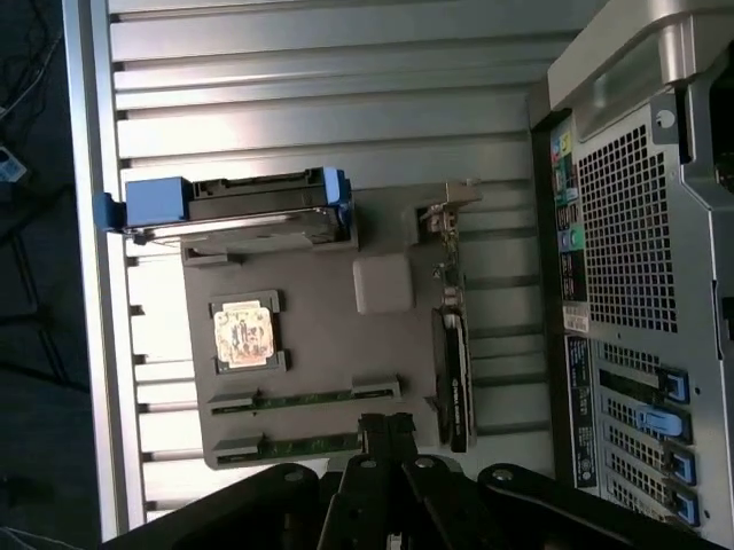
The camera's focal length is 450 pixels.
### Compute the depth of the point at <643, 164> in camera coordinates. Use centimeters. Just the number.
24.2

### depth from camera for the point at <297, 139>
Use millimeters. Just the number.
364

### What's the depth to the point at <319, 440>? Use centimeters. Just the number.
35.5

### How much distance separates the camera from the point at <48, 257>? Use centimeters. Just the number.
116.9

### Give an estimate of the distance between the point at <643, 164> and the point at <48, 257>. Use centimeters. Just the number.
135.0

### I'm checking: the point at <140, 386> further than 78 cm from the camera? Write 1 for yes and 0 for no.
0

